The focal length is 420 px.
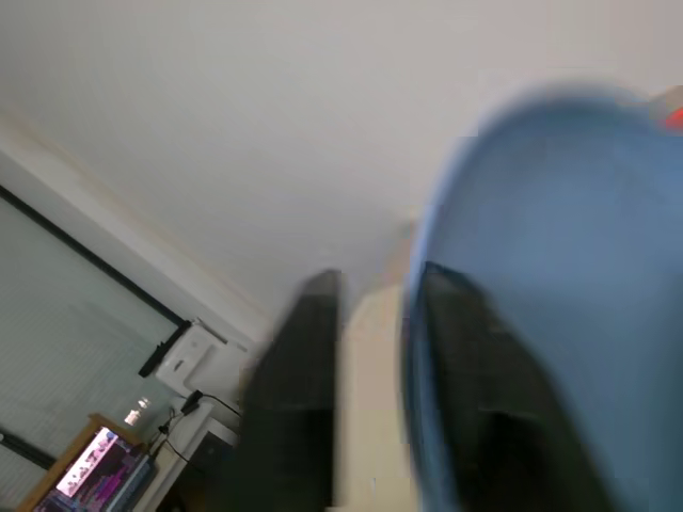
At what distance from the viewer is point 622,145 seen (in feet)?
0.48

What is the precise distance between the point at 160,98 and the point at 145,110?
5.3 cm

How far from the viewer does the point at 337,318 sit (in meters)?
0.08

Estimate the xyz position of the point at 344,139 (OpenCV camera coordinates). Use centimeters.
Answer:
(1.6, -22.3, 80.8)

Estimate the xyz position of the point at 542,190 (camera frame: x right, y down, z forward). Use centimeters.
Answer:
(6.5, -2.0, 13.1)

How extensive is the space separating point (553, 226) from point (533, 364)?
7.4cm

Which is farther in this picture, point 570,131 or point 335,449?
point 570,131

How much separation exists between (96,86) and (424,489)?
1.05m

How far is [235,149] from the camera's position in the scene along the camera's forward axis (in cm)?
88.9

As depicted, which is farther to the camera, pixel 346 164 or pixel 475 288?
pixel 346 164

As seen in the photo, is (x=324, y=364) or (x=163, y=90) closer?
(x=324, y=364)

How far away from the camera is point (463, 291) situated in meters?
0.08

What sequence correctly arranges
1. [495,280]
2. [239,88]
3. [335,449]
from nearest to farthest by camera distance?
1. [335,449]
2. [495,280]
3. [239,88]

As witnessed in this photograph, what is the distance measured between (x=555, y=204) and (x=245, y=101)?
784mm

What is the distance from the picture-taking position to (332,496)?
0.208 feet

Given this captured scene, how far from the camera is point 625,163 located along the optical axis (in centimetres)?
14.5

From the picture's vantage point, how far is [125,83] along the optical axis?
872 mm

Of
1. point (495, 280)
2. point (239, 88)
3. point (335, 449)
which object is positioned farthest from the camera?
point (239, 88)

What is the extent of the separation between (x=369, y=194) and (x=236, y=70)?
35.1cm

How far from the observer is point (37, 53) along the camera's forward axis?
889 millimetres

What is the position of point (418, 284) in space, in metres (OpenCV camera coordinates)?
(0.017, 0.006, 0.088)

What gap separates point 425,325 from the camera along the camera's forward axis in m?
0.08

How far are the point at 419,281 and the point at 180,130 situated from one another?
92.4 cm
